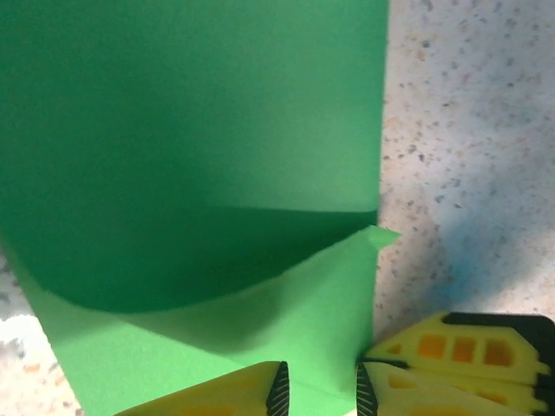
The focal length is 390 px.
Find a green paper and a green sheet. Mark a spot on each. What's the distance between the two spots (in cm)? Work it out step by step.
Green paper: at (139, 357), depth ≈ 10.8 cm
Green sheet: at (190, 141), depth ≈ 9.3 cm
Gap in the image plane ≈ 6.0 cm
Depth gap = 10.8 - 9.3 = 1.5 cm
Distance = √(gap in the image plane² + depth gap²) = √(6.0² + 1.5²) = 6.2 cm
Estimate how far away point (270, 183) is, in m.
0.108
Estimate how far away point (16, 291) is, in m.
0.086
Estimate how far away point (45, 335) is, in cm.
9.3
